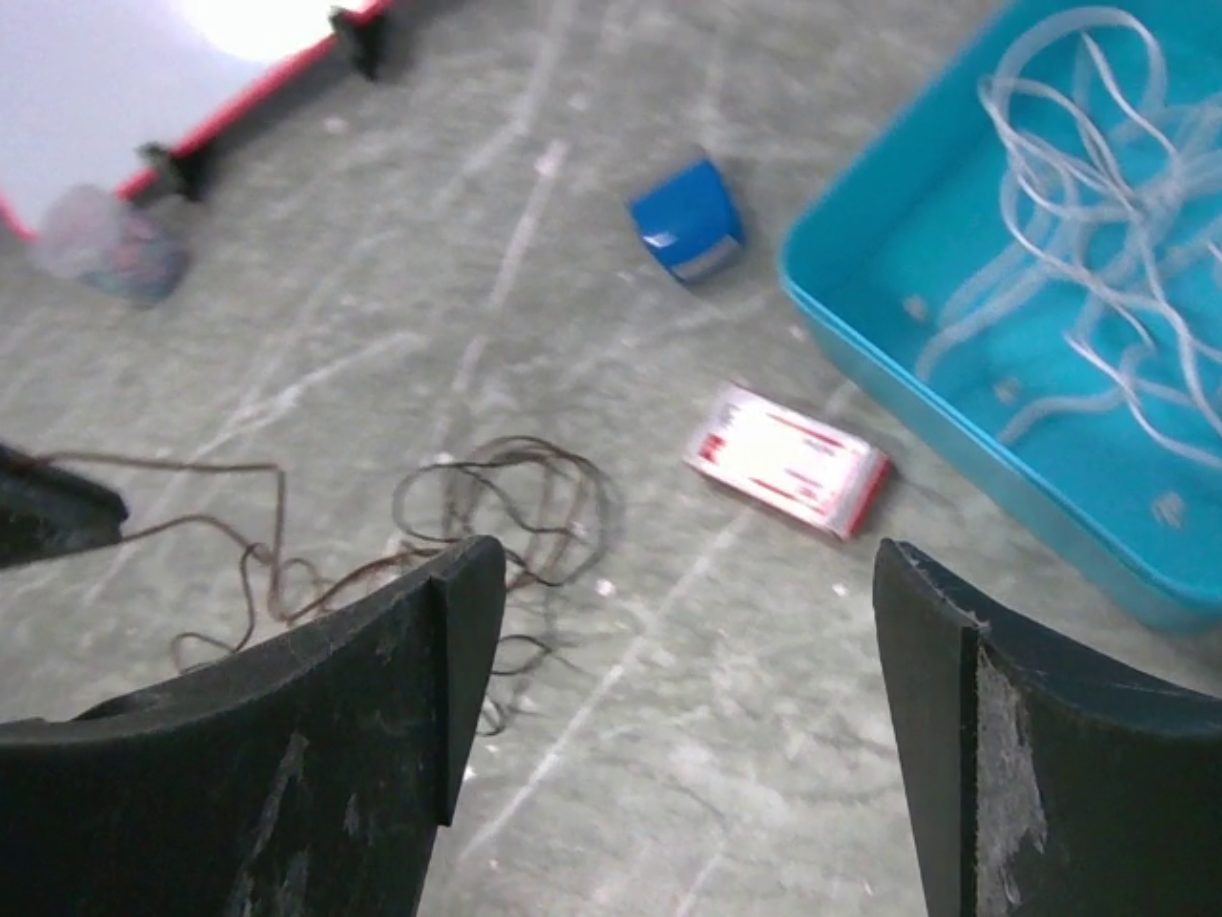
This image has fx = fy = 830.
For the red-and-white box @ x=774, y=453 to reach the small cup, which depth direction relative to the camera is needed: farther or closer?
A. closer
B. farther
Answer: B
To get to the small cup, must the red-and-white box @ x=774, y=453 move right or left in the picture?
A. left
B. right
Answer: A
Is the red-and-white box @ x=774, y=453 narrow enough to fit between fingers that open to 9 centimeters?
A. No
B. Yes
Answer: B
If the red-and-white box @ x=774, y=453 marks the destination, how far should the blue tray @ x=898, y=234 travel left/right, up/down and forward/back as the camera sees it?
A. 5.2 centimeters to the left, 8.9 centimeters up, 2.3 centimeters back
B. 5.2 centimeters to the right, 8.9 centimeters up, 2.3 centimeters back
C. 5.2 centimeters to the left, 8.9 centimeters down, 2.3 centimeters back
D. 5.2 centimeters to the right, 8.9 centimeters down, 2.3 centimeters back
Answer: C
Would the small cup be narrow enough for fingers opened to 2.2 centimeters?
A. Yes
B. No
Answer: B
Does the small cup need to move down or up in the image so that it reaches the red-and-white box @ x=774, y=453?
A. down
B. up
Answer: A
